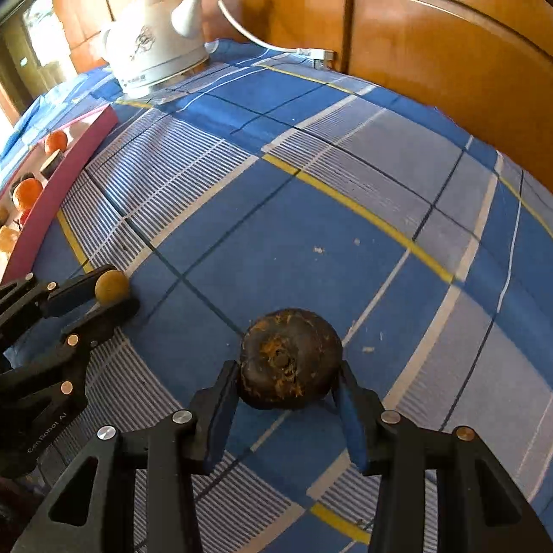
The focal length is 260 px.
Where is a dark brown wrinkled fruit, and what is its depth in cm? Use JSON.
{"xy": [289, 364], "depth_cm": 10.3}
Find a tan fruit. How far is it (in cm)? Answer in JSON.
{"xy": [111, 286], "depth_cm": 13.1}
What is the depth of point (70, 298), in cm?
12.4
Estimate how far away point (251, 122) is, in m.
0.198
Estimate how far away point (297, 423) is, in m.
0.119
